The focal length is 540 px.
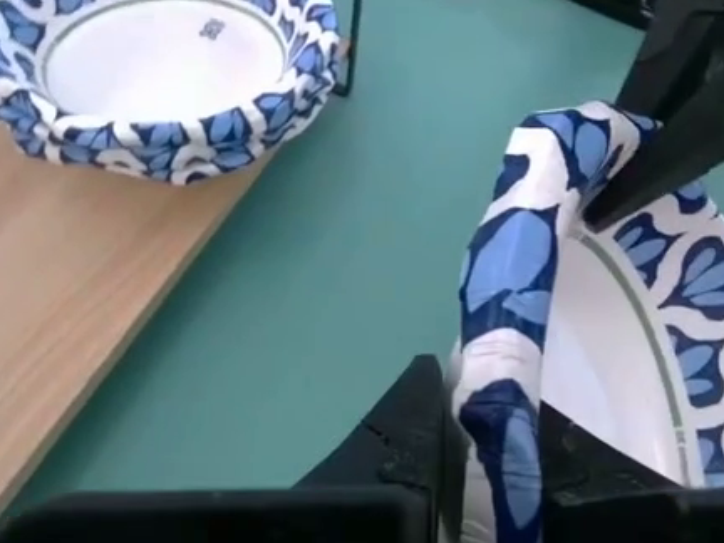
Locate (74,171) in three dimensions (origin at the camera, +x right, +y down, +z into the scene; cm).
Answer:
(-16.4, -5.7, 32.4)

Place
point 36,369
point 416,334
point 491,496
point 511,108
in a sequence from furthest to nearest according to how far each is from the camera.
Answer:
point 511,108, point 416,334, point 36,369, point 491,496

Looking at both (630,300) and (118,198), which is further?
(118,198)

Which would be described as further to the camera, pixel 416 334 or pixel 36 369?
pixel 416 334

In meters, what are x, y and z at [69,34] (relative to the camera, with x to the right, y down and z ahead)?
(-0.161, -0.131, 0.314)

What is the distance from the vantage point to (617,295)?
0.16 m

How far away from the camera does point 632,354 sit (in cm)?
15.9

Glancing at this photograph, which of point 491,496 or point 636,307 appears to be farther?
point 636,307

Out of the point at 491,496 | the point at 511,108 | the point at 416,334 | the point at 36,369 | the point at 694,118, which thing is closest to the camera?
the point at 491,496

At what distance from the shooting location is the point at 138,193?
12.65 inches

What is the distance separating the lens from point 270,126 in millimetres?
274

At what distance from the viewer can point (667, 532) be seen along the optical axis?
0.113 feet

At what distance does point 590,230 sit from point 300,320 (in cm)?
21.9

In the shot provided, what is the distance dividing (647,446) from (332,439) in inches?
7.37

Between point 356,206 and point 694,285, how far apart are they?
0.841 ft

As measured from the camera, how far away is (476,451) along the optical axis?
0.07 meters

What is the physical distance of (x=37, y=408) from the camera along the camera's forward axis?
25.4cm

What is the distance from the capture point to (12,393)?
0.26 m

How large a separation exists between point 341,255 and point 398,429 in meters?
0.30

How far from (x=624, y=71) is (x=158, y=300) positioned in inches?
17.81

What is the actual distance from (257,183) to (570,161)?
12.26 inches

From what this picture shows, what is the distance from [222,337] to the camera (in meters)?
0.33

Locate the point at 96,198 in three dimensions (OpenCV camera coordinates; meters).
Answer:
(-0.149, -0.041, 0.317)
